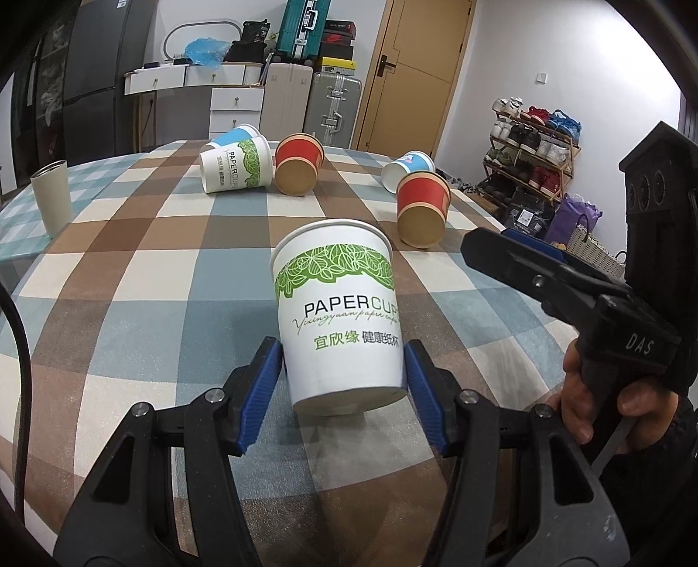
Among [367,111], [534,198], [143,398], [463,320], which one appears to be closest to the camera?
[143,398]

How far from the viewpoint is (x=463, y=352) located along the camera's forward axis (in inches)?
8.27

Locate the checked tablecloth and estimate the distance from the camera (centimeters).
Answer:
[152,262], 21.0 centimeters

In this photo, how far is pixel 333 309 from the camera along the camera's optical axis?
4.89 inches

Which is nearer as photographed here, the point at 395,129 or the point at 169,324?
the point at 169,324

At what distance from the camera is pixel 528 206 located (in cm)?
154.9

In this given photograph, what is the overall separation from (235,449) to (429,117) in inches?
136.69

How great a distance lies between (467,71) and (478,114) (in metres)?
0.739

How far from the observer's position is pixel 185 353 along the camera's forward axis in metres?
0.153

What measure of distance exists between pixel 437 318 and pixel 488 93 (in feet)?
10.556

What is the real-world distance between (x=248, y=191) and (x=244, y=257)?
0.545 feet

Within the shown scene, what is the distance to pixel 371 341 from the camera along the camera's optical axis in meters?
0.117

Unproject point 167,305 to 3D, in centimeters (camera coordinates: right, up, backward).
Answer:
(-13.9, -2.1, -17.8)

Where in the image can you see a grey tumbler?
(52,196)

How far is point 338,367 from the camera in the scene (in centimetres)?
11.1

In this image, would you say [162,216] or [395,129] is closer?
[162,216]

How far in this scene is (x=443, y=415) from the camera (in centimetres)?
7.7

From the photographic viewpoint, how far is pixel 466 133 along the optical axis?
2612 mm

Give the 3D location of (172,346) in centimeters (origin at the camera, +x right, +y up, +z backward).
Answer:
(-11.8, -4.7, -15.3)
